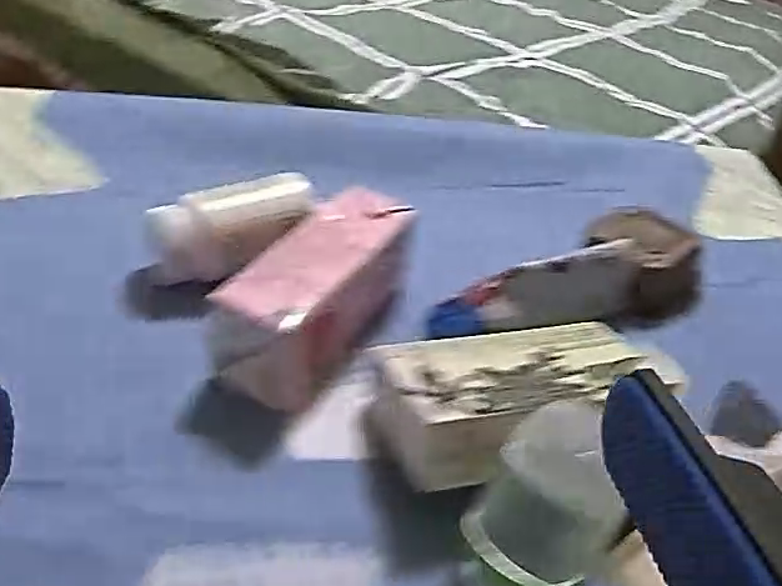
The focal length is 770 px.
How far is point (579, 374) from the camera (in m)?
0.309
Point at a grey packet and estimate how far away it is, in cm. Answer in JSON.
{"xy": [536, 290], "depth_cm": 38.3}
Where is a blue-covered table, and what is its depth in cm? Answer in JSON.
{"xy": [56, 307], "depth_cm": 37.8}
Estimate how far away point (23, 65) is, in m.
1.692
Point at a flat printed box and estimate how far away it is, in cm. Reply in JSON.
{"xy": [502, 385], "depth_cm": 29.7}
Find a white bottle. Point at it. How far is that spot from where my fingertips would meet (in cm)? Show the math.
Where the fingertips would meet: at (295, 379), depth ≈ 13.1 cm
White bottle: at (229, 218), depth ≈ 39.3 cm
Ahead = object depth − fingertip depth = 39.3 − 13.1 = 26.2 cm
Right of the fingertips ≈ -3.4 cm
Down from the fingertips ≈ -1.5 cm
Straight-line distance = √(ahead² + right² + down²) = √(26.2² + (-3.4)² + (-1.5)²) = 26.5 cm
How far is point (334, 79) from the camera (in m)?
1.148
